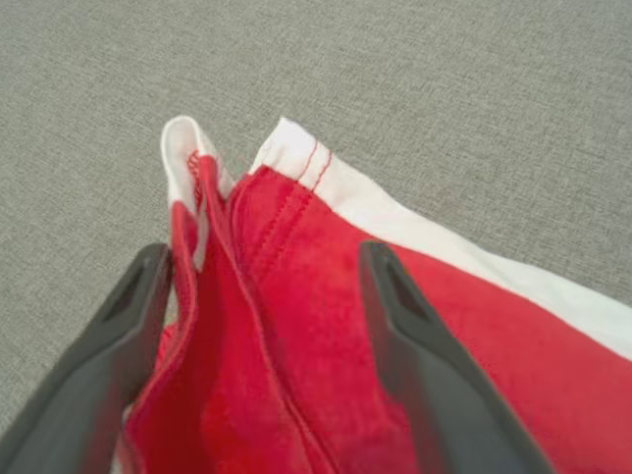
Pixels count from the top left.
Depth check: which is nearer the camera, the surface at <591, 99> or the surface at <135, 347>? Answer in JSON. -> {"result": "surface at <135, 347>"}
Next: the surface at <524, 127> or the surface at <15, 97>, which is closer to the camera? Answer in JSON. -> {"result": "surface at <524, 127>"}
How far is the surface at <124, 188> from me, looking through this camera in mm? Answer in JSON. -> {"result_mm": 216}
What's the depth of the surface at <604, 159> in this frame in mm? Answer in JSON. -> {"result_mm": 202}
